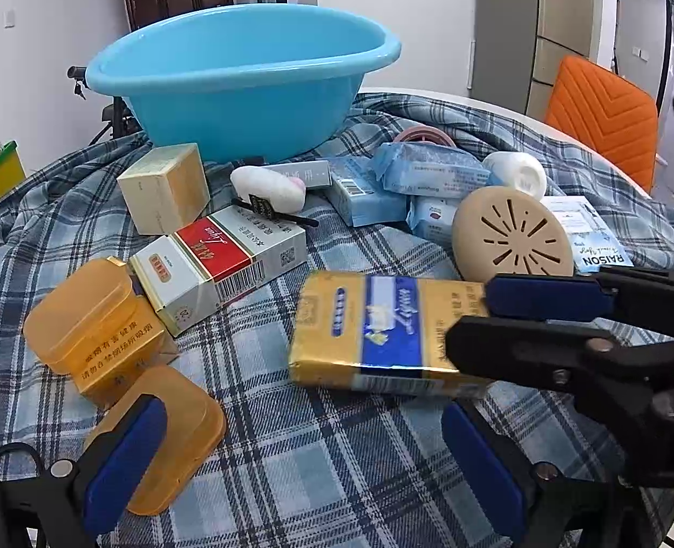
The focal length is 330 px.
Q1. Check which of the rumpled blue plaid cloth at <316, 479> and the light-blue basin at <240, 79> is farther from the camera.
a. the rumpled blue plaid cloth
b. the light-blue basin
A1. b.

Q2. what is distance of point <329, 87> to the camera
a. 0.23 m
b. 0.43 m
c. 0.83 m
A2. a.

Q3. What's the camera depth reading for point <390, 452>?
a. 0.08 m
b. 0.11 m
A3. b.

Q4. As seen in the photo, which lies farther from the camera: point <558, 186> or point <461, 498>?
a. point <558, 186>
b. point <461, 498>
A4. a.

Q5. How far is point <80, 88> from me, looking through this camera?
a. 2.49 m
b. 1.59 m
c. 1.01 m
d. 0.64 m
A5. d.

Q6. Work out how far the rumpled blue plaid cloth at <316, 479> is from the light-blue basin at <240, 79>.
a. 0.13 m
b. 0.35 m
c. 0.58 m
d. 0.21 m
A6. d.

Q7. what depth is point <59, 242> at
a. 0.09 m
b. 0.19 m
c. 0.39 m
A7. b.

